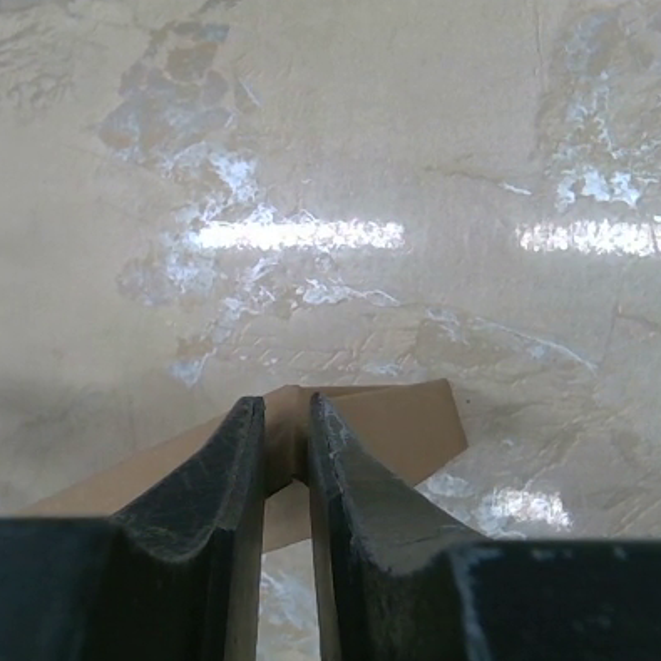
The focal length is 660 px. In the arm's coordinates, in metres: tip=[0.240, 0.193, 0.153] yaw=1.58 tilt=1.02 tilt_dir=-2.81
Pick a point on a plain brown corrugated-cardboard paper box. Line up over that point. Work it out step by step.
Plain brown corrugated-cardboard paper box: pixel (407, 424)
Spot straight below the gripper: (378, 402)
Offset right in the image ≈ 0.003 m
Offset up in the image ≈ -0.008 m
Image right, in the arm's axes = (cos(yaw), sin(yaw)) = (cos(1.58), sin(1.58)) = (-0.009, 1.000)
Image up, in the arm's axes = (-sin(yaw), cos(yaw)) = (-1.000, -0.009)
Move = offset right × image right + offset up × image up = 0.003 × (-0.009, 1.000) + (-0.008) × (-1.000, -0.009) = (0.008, 0.003) m
Goal = tip + move = (0.240, 0.193) + (0.008, 0.003) = (0.248, 0.196) m
Distance to move = √(0.008² + 0.003²) = 0.009 m
Lined up already (within 0.02 m)? 0.009 < 0.02, so yes
